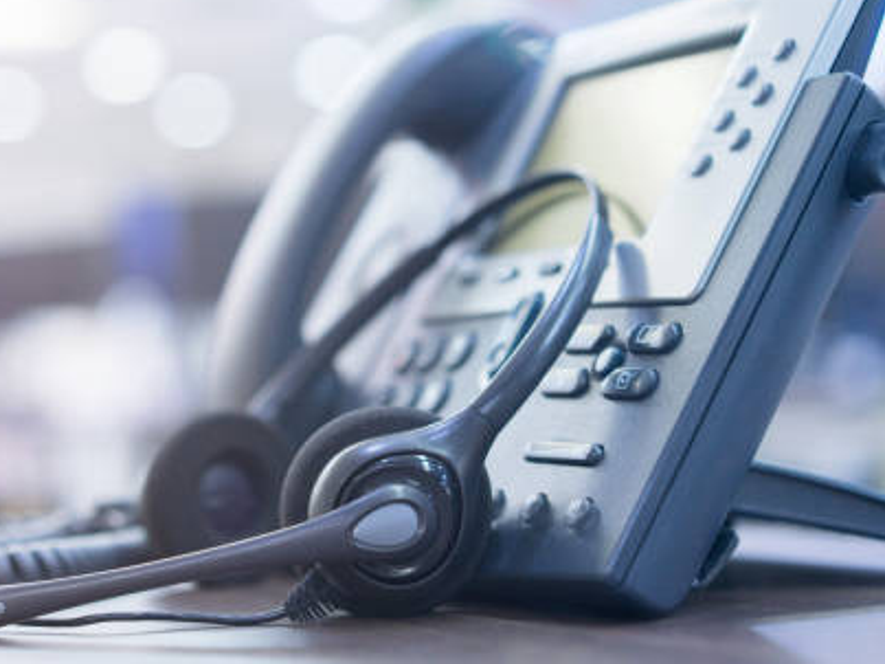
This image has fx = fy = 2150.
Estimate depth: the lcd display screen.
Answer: 24.3 in.
